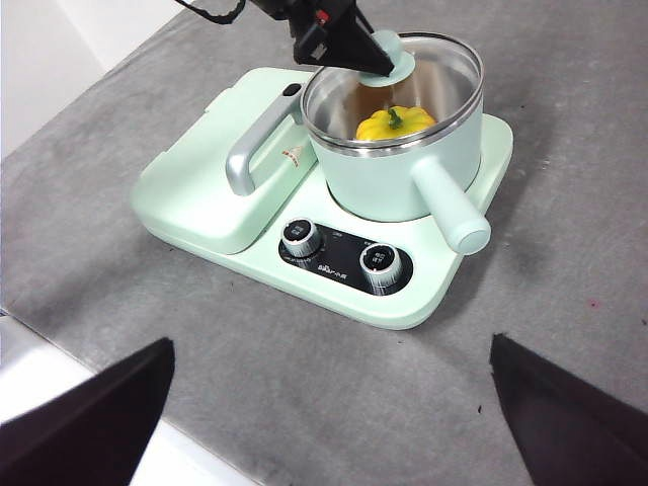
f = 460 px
Test item: indicate whether the chrome handle at pixel (x=287, y=103) is located left or right of the gripper. -> Left.
What is the projected distance from the fingertips to the chrome handle at pixel (x=287, y=103) along the approach direction (centimeters)? Roughly is fine. -> About 37 centimeters.
wrist camera: gripper needs up or down to point at the chrome handle at pixel (x=287, y=103)? -> Up.
